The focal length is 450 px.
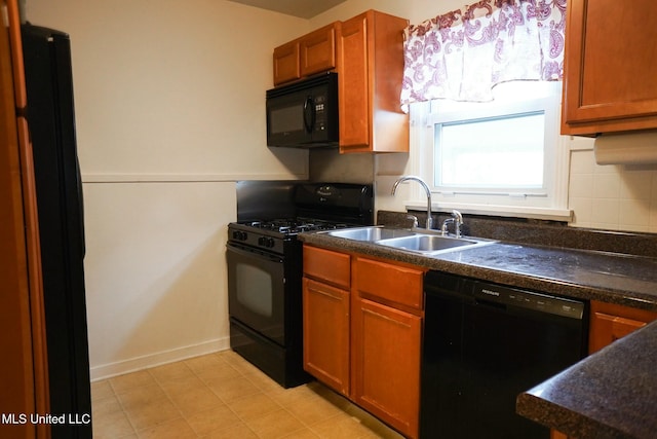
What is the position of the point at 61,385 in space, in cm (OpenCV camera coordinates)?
(-79, 49, 132)

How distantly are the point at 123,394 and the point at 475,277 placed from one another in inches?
83.1

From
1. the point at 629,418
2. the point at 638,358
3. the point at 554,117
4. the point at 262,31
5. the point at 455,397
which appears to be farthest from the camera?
the point at 262,31

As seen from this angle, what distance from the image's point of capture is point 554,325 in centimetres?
140

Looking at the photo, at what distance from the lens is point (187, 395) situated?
2539 millimetres

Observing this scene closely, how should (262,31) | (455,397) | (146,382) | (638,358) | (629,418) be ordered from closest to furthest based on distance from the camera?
(629,418) < (638,358) < (455,397) < (146,382) < (262,31)

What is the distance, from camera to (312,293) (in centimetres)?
250

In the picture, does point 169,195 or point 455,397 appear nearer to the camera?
point 455,397

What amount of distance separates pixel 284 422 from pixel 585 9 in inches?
86.0

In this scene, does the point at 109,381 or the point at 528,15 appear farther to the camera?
the point at 109,381

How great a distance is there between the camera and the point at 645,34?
144cm

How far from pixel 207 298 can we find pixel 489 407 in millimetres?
2108

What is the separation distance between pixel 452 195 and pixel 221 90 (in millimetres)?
1723

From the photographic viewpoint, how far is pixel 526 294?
4.84ft

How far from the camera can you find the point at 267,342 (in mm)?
2740

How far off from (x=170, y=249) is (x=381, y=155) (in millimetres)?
1526

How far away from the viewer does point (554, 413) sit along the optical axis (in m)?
0.61

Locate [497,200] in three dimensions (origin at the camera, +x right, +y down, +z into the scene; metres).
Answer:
(0.88, -0.10, 2.33)

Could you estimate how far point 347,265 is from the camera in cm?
222

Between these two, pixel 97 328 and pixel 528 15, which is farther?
pixel 97 328

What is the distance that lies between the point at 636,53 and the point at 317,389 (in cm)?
218

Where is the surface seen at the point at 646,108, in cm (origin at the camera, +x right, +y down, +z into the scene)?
(103, -36, 145)

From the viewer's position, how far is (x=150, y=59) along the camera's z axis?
9.25 feet
